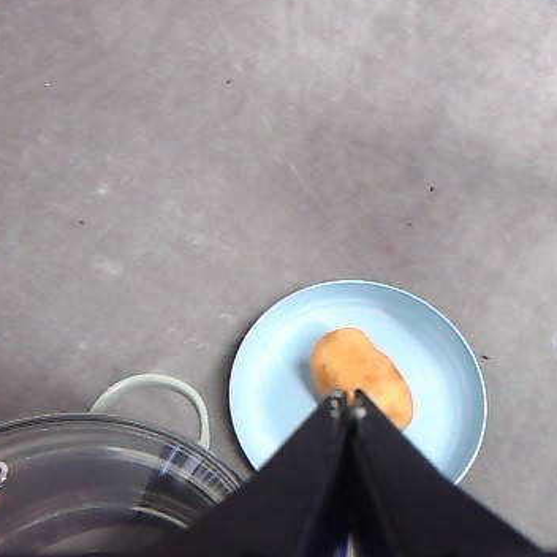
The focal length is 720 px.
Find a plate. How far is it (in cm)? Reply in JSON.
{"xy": [439, 380], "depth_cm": 58.3}
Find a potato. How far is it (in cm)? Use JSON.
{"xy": [363, 374], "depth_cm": 52.5}
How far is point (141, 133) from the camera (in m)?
0.708
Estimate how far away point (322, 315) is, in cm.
60.5
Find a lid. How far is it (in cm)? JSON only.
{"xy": [21, 522], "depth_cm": 39.9}
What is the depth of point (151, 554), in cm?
6.1
